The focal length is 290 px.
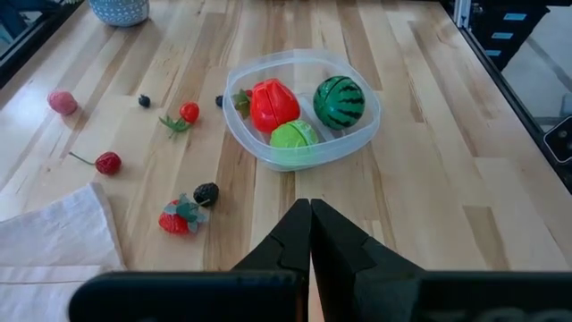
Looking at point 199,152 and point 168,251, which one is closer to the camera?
point 168,251

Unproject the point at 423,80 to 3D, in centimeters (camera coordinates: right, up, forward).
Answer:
(21.2, 13.1, 45.2)

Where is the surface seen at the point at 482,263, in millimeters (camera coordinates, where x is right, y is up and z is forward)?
(187, -96, 277)

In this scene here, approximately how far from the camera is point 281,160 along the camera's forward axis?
0.971 ft

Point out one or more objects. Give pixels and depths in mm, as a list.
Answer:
- striped melon (340, 100): 319 mm
- red fruit (273, 103): 326 mm
- green apple (294, 137): 301 mm

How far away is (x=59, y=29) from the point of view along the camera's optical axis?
501 mm

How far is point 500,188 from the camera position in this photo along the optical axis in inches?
13.05

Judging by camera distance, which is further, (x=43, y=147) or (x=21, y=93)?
(x=21, y=93)

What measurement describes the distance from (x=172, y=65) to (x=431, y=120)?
1.283 feet

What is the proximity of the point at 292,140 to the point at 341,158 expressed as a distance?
0.08 metres

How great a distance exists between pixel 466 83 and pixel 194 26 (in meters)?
0.47

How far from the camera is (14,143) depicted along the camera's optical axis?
1.126 feet

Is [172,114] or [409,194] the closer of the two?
[409,194]

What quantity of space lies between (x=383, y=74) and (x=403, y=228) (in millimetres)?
263

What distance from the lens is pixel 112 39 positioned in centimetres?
48.7

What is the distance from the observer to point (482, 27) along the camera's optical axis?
0.67 meters

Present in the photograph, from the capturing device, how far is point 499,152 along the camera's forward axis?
0.36 metres

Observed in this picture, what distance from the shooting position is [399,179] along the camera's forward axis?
0.33 m
